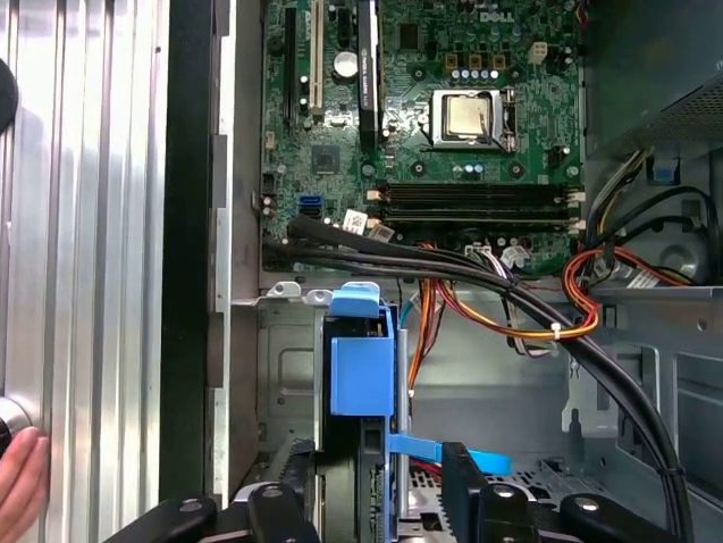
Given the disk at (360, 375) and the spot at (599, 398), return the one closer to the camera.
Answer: Between the spot at (599, 398) and the disk at (360, 375), the nearer to the camera turns out to be the disk at (360, 375).
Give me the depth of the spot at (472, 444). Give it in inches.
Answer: Seen from the camera, the spot at (472, 444) lies at a depth of 13.8 in.
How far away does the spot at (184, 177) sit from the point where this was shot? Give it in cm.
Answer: Along the camera's viewing axis, the spot at (184, 177) is 18.6 cm out.
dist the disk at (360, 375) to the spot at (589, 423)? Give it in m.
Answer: The segment joining the disk at (360, 375) and the spot at (589, 423) has a length of 0.217 m.
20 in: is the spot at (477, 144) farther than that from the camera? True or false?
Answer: False.
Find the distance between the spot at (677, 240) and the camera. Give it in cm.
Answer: Along the camera's viewing axis, the spot at (677, 240) is 35.3 cm out.
